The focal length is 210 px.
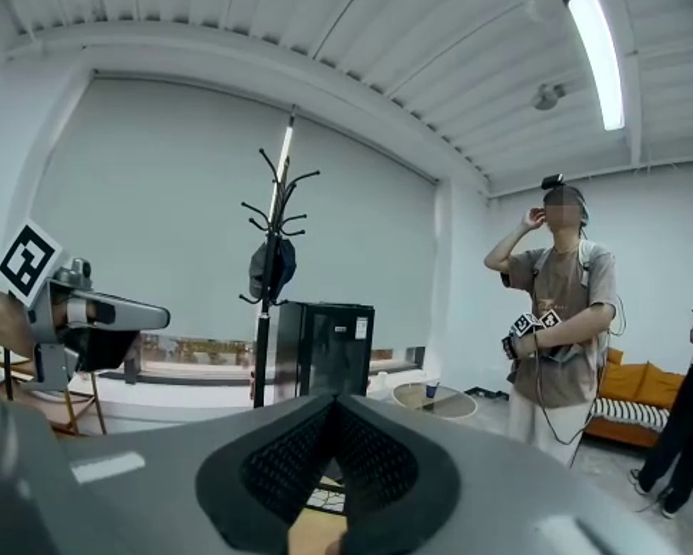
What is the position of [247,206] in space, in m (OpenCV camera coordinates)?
(-0.487, -0.357, 0.990)

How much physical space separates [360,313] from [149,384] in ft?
4.591

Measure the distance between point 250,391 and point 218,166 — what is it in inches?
59.99

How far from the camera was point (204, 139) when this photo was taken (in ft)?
3.905

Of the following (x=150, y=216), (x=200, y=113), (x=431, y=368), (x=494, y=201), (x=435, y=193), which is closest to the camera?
(x=150, y=216)

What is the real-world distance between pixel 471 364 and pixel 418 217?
182.5 centimetres

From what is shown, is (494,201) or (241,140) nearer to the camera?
(241,140)

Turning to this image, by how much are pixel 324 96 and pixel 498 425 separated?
127.76 inches

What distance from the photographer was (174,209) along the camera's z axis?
1101mm

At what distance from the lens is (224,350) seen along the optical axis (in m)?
1.360

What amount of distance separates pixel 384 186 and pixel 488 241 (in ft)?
5.696

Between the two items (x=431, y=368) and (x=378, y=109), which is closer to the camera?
(x=378, y=109)

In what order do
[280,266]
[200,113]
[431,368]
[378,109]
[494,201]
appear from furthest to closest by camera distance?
[494,201]
[431,368]
[378,109]
[200,113]
[280,266]

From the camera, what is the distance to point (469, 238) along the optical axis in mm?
2366

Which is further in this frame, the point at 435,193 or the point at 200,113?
the point at 435,193

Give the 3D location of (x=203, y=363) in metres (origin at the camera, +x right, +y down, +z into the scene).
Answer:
(-1.008, 0.596, 1.282)

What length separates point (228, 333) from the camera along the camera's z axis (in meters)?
1.237

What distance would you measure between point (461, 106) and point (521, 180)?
1.420m

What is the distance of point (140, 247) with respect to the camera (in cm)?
98.6

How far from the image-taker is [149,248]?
3.326 feet

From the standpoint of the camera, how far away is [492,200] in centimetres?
268.5

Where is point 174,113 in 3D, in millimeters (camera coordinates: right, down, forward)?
(-1195, -1178, 1063)

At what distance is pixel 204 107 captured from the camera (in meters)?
1.174
